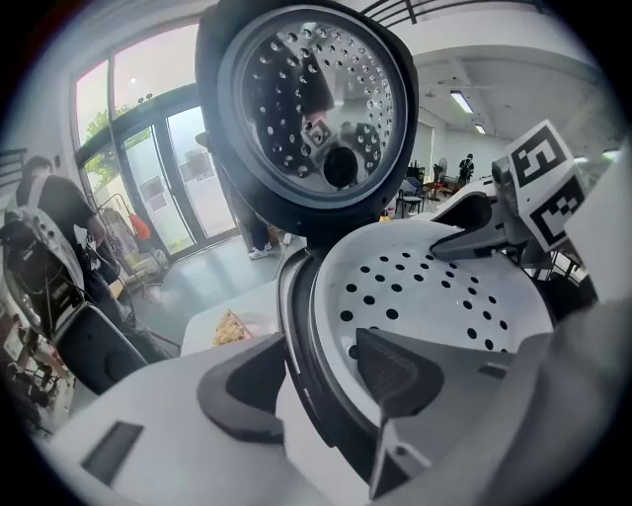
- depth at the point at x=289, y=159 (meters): 0.12
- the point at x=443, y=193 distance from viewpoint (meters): 4.04
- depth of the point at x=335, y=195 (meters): 0.16
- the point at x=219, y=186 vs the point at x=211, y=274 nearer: point at x=211, y=274
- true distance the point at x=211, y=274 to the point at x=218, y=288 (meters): 0.36
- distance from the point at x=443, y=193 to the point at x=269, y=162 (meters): 6.24
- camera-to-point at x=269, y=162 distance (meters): 0.11
